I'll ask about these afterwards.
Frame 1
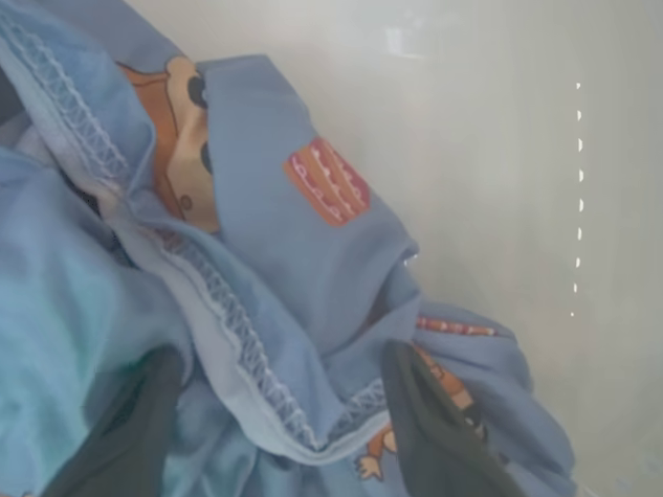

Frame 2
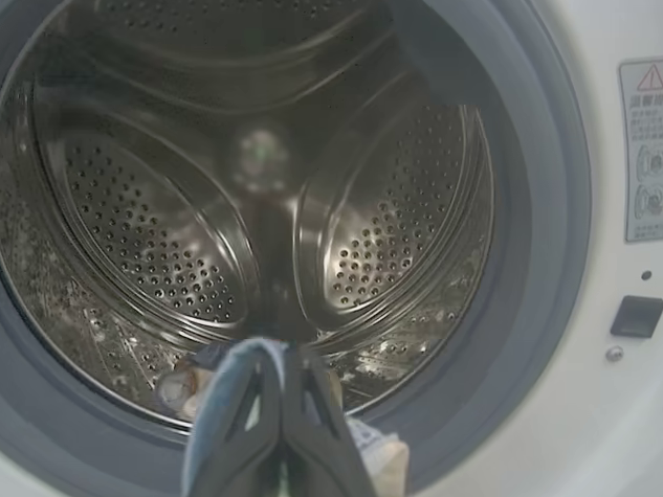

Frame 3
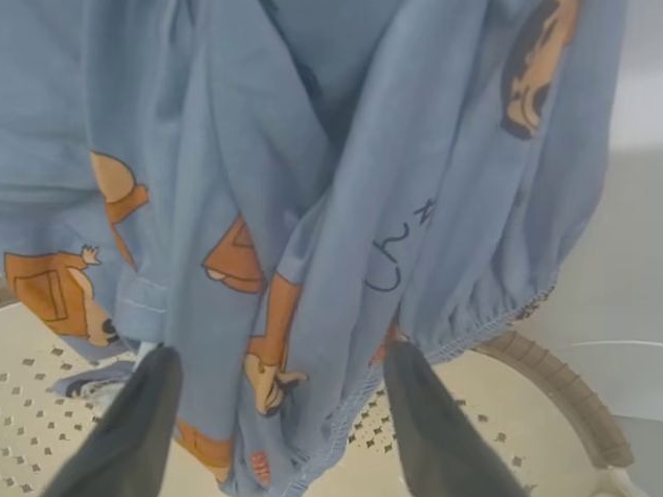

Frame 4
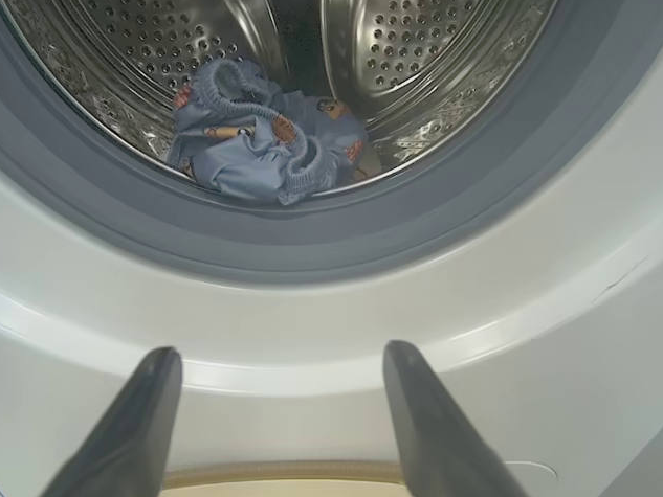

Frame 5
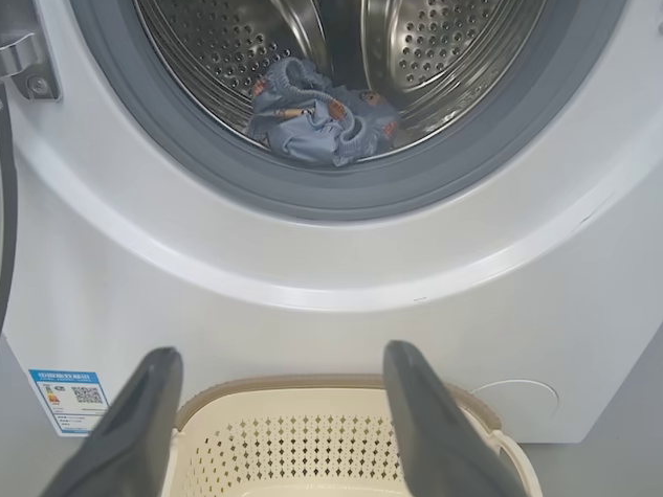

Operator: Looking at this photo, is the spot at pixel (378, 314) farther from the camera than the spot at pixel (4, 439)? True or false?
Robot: False.
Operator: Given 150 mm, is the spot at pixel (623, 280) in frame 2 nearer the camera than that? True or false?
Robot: False.
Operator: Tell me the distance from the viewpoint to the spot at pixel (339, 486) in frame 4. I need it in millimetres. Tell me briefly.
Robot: About 304 mm from the camera.
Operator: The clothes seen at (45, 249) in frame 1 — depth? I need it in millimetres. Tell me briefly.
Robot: Depth: 86 mm.
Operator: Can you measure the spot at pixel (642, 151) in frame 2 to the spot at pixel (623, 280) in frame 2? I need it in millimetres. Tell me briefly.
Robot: I get 53 mm.
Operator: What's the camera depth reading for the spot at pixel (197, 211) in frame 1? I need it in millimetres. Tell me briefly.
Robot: The spot at pixel (197, 211) in frame 1 sits about 109 mm away.
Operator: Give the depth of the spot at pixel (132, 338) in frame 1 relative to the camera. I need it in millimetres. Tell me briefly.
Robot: Somewhere near 90 mm.
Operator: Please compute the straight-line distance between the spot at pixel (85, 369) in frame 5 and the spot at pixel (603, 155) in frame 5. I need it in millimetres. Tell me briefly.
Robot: It comes to 439 mm.
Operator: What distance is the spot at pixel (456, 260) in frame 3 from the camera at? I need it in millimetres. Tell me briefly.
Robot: The spot at pixel (456, 260) in frame 3 sits about 121 mm away.
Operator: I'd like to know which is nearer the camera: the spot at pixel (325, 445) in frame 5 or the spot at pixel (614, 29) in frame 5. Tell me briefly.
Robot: Pretty sure it's the spot at pixel (614, 29) in frame 5.
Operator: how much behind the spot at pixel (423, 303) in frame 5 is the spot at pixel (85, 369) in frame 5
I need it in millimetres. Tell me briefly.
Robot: By about 68 mm.
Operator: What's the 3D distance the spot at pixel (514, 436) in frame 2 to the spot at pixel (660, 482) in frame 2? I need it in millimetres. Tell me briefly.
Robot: Best guess: 71 mm.
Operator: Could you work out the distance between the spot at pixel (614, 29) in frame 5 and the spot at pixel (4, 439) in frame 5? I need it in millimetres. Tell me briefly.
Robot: 613 mm
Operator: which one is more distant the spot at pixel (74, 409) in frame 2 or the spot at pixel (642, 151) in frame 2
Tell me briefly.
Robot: The spot at pixel (74, 409) in frame 2 is farther.
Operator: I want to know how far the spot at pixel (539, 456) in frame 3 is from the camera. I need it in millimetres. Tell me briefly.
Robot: About 192 mm from the camera.
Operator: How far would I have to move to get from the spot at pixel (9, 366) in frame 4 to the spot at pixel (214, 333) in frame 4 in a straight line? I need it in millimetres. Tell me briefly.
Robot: It comes to 109 mm.
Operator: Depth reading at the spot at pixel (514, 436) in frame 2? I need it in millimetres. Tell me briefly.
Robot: The depth is 242 mm.
